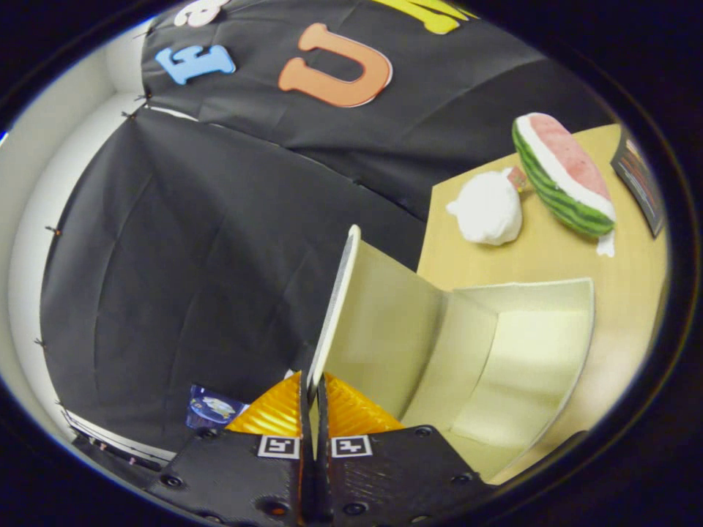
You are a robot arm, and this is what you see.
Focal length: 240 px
the spot at (361, 99) observed depth ... 537 mm.
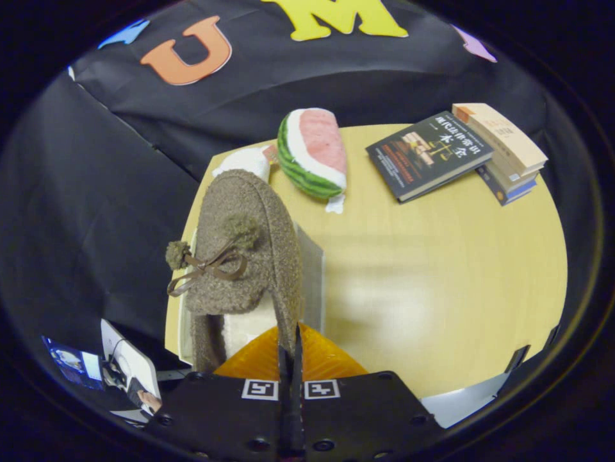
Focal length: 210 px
the spot at (196, 131) observed depth ... 656 mm.
